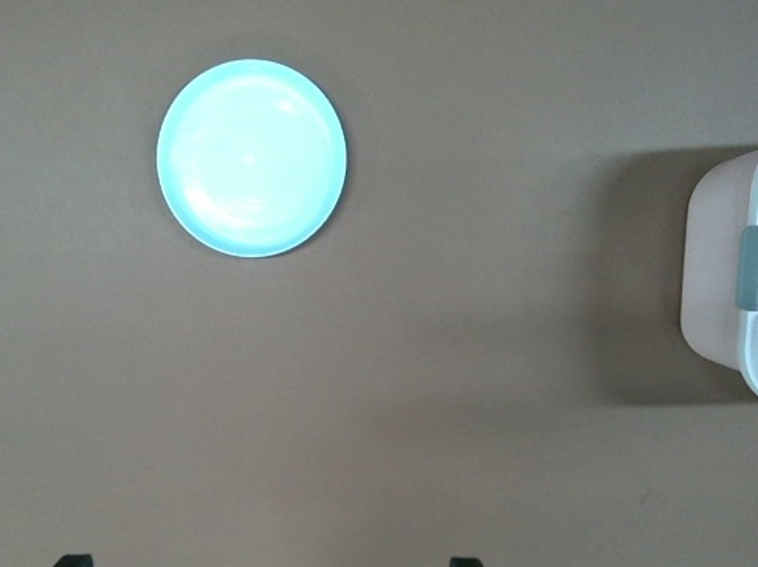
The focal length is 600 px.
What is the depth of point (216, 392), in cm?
64.5
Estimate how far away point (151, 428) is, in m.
0.655
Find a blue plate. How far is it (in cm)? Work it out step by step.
Position in the image: (253, 158)
Opposite edges: (251, 59), (251, 256)
Size in pixels = 256 - 59 = 197 px
True size ≈ 18.6 cm
Depth = focal length * true size / size in pixels = 600 * 18.6 / 197 = 56.6 cm
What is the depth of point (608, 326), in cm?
61.8
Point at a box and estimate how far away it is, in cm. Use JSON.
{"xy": [747, 281], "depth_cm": 46.0}
